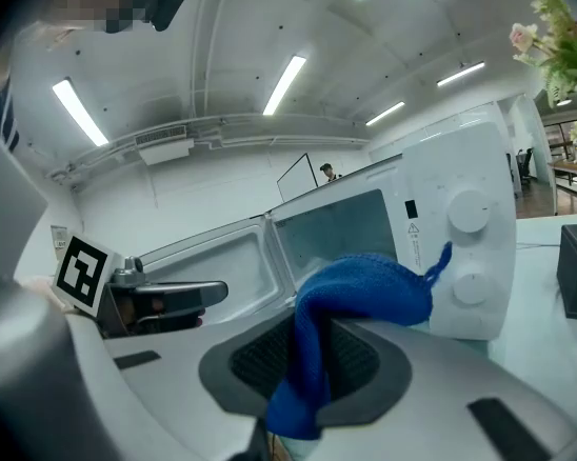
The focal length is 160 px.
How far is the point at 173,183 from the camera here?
295.7cm

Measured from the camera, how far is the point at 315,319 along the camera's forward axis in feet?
0.300

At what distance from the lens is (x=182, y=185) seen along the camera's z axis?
119.42 inches

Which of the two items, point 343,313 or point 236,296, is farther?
point 236,296

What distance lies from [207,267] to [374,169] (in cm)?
37.0

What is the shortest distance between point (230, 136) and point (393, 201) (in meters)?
3.714

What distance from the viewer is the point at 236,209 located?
11.266 ft

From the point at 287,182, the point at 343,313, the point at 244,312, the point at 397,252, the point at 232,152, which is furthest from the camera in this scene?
the point at 232,152

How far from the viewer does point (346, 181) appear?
8.63 inches

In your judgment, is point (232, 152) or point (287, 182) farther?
point (232, 152)

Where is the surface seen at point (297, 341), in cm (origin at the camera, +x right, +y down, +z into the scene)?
(0.4, 7.4, 9.3)

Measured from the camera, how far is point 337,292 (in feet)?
0.286

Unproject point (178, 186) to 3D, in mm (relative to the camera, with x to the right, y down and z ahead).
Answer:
(-2316, -902, 2996)

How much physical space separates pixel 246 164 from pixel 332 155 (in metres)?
2.668

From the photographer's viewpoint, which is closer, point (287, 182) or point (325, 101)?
point (287, 182)

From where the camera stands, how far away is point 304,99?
11.171 feet

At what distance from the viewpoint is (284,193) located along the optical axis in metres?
2.936

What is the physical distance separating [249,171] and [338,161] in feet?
9.276

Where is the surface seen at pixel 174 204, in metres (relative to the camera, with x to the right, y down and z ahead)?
(-2.358, -0.524, 2.957)

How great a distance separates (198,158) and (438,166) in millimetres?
4023

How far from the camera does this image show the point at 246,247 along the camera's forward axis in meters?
0.392

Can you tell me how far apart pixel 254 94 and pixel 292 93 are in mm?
953

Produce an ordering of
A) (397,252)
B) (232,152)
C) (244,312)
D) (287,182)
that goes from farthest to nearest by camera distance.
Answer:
1. (232,152)
2. (287,182)
3. (244,312)
4. (397,252)
